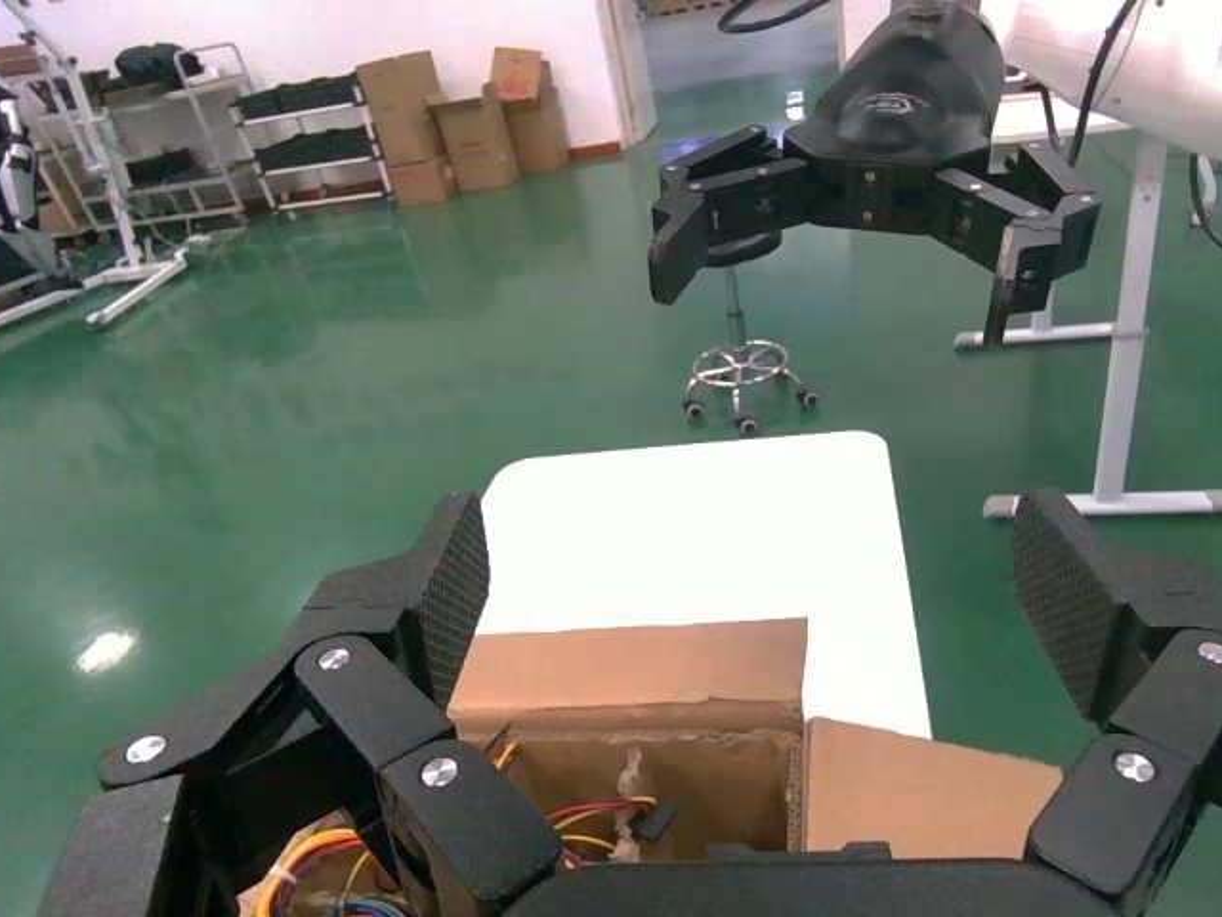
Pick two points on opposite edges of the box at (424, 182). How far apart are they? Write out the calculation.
True span ≈ 37.8 cm
Edges: (394, 189), (454, 176)
Apparent span = sqrt((454 - 394)^2 + (189 - 176)^2) = 61 px
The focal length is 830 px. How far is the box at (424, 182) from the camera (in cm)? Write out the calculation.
Depth = focal length * true span / apparent span = 830 * 37.8 / 61 = 514.3 cm
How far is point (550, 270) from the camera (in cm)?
393.5
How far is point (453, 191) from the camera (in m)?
5.18
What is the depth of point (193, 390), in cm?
328.6
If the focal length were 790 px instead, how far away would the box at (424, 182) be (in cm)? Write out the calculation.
Depth = focal length * true span / apparent span = 790 * 37.8 / 61 = 489.5 cm
